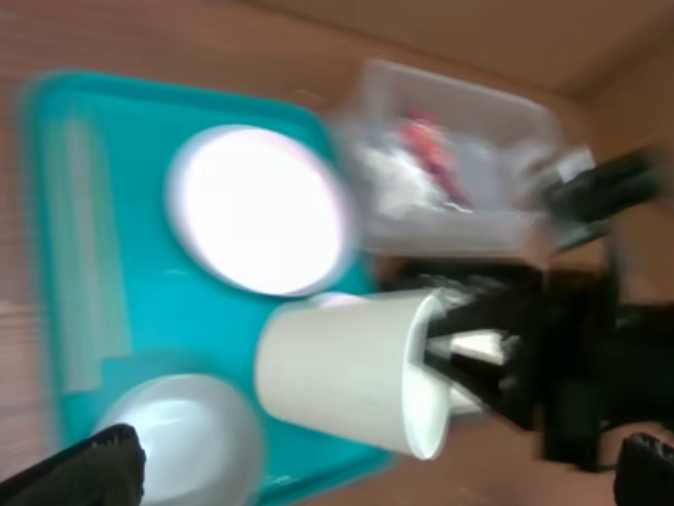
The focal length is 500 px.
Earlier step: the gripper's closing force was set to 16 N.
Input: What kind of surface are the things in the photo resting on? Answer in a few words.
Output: A brown, wood-like surface
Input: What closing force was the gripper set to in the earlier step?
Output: The gripper's closing force was set to 16 N.
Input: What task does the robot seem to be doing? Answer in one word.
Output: Tidying
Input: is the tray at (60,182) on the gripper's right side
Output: No
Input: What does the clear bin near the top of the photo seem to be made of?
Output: It seems to be made of see-through plastic.
